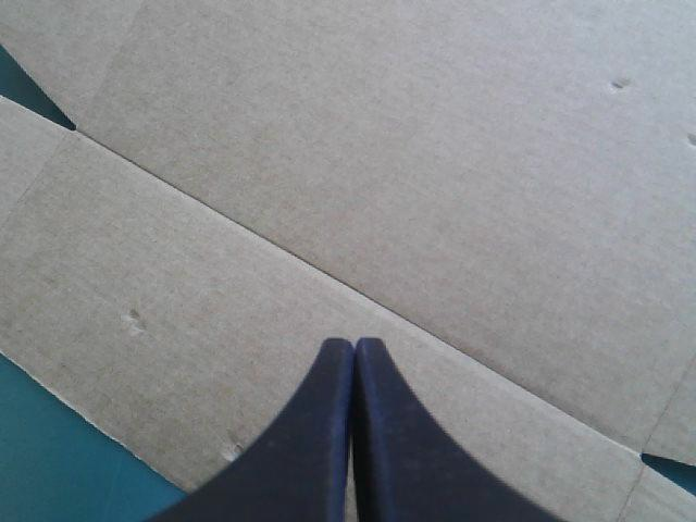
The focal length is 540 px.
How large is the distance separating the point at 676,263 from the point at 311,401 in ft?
0.564

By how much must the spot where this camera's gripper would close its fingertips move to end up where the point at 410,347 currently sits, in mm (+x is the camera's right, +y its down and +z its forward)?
(24, 13, 95)

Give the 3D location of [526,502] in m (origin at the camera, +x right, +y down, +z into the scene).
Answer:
(0.021, 0.032, 0.064)

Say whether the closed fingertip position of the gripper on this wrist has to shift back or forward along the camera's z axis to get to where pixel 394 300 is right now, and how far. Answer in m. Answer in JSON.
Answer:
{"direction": "forward", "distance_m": 0.100}

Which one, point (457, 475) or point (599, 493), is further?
point (599, 493)

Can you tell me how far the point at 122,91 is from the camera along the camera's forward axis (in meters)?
0.264

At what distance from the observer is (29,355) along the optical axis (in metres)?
0.245

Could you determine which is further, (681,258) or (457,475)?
(681,258)

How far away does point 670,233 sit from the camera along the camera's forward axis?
204 millimetres

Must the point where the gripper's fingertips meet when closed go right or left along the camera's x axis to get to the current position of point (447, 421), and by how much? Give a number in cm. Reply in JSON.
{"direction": "right", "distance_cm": 3.8}

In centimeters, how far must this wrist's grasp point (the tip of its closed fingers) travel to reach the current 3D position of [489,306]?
10.7

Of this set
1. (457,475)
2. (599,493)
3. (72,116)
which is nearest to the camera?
(457,475)

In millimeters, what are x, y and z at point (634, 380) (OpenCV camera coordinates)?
(106, 53, 200)

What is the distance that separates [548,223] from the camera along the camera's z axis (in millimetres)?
213

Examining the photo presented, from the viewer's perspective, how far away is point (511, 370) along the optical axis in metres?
0.208

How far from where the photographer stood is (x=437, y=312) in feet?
0.713

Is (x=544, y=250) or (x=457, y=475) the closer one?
(x=457, y=475)

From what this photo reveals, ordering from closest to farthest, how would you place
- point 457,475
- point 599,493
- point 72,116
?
point 457,475 < point 599,493 < point 72,116

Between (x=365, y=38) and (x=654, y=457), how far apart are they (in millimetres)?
201

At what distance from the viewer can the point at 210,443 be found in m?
0.225

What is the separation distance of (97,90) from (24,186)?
0.194 ft

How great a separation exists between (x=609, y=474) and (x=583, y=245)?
0.084 m

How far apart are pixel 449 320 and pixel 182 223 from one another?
5.03 inches

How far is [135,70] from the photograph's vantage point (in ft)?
0.864

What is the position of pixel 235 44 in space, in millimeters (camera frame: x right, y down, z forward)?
(-52, -90, 252)

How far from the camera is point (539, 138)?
0.217m

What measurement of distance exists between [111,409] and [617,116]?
0.242 m
